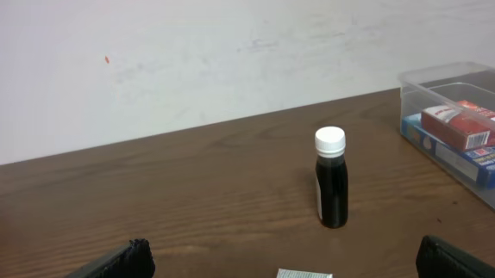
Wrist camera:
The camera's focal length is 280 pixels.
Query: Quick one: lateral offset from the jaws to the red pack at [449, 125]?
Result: 219 millimetres right, more or less.
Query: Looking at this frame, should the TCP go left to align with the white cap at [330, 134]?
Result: No
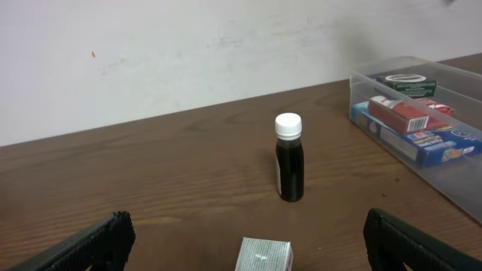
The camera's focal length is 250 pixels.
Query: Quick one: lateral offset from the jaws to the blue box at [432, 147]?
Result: 231 millimetres right, more or less.
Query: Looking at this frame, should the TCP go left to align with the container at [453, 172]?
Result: No
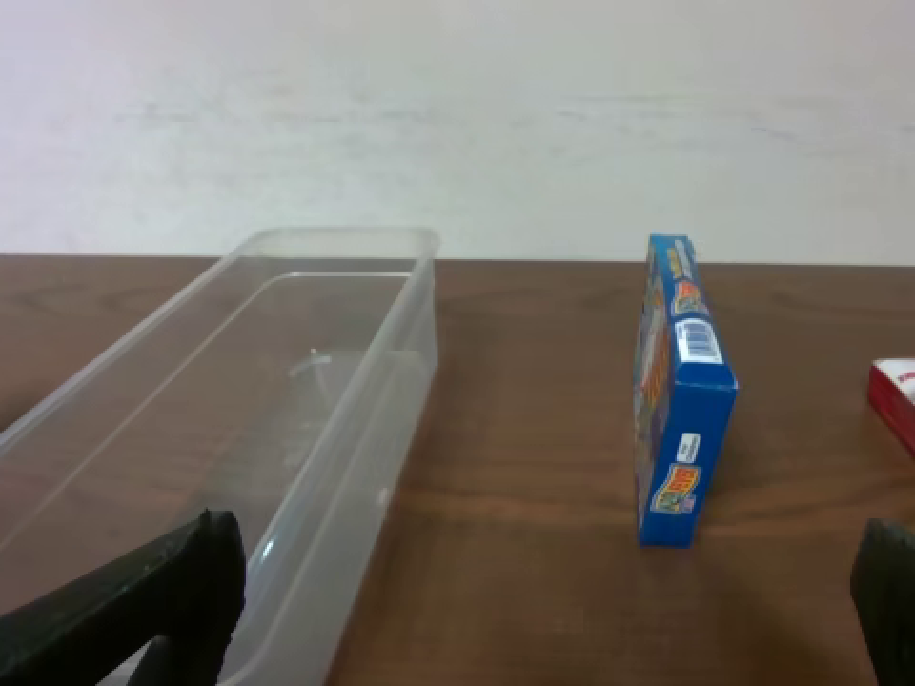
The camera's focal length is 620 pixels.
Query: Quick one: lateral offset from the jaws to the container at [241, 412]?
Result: 201 millimetres left, more or less.
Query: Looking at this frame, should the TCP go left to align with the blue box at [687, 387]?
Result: No
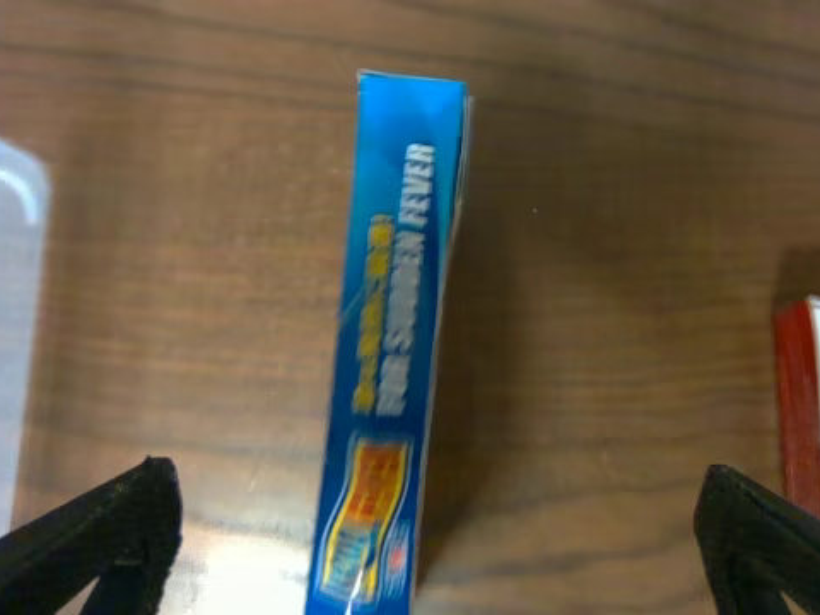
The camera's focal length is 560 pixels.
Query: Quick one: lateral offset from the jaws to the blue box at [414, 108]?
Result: 6 millimetres left, more or less.
